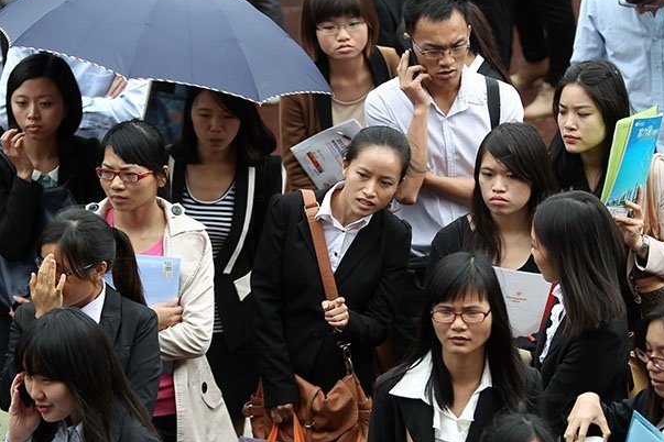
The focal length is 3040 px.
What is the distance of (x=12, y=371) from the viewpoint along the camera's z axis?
10.0 meters

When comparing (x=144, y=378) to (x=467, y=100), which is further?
(x=467, y=100)

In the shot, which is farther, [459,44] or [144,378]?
[459,44]

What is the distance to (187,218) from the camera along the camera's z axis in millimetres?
11383

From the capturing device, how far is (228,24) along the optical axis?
38.7ft

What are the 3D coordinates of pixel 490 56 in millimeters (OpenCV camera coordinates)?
(702, -729, 13444)

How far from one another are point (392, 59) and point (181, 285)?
2.48 meters

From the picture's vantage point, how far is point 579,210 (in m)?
9.73

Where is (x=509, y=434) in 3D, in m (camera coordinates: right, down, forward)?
(0.47, 0.57, 8.10)

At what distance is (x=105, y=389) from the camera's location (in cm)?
876

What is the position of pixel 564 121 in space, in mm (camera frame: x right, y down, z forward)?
(862, -370, 11259)

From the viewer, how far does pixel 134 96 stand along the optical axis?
1335 centimetres

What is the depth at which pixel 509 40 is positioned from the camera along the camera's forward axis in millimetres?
17232

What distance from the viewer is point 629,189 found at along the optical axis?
36.0 feet

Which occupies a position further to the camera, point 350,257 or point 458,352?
point 350,257

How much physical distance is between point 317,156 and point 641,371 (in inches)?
89.0

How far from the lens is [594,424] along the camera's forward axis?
9.16m

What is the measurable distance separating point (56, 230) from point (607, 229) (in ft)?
6.02

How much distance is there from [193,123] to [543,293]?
1.99 m

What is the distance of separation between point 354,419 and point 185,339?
753 mm

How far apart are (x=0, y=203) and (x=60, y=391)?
3630 mm
